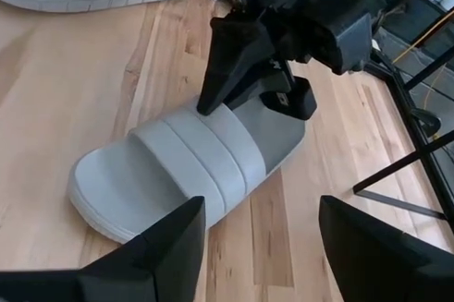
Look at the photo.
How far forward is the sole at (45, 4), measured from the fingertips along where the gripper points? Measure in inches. 9.3 in
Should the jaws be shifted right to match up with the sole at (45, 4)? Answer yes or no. no
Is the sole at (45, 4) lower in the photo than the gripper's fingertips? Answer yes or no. no
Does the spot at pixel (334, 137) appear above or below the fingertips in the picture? above
